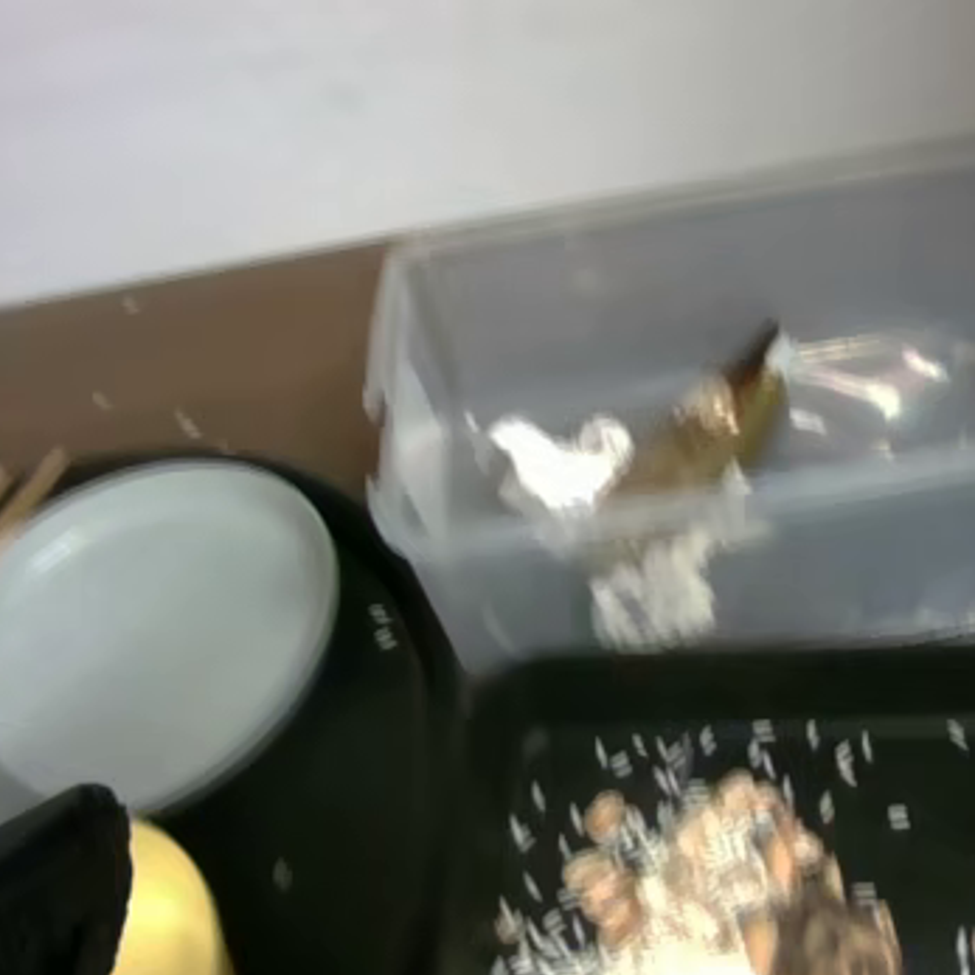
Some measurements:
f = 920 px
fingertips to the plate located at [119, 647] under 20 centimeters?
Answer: No.
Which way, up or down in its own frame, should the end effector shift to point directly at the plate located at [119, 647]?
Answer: Down.
